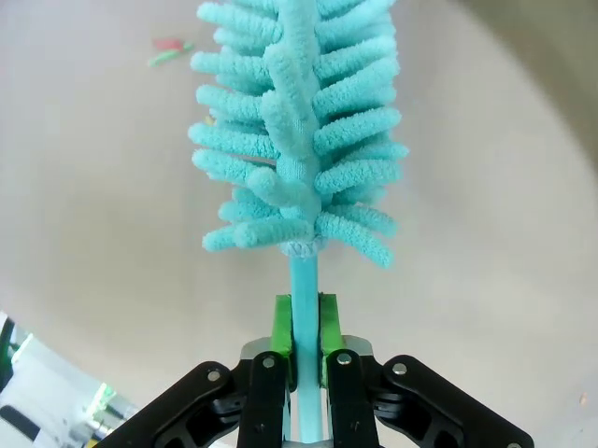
1. Is point (118, 161) more in the foreground than the fluffy duster located at (299, 132)?
a. No b. Yes
a. No
2. Is point (104, 82) more in the foreground than point (257, 120)?
a. No b. Yes
a. No
3. Is point (50, 35) more in the foreground than point (334, 141)?
a. Yes b. No
b. No
4. Measure the straight-line distance from point (411, 30) to the fluffy duster located at (299, 132).
a. 64mm b. 30mm c. 136mm
c. 136mm
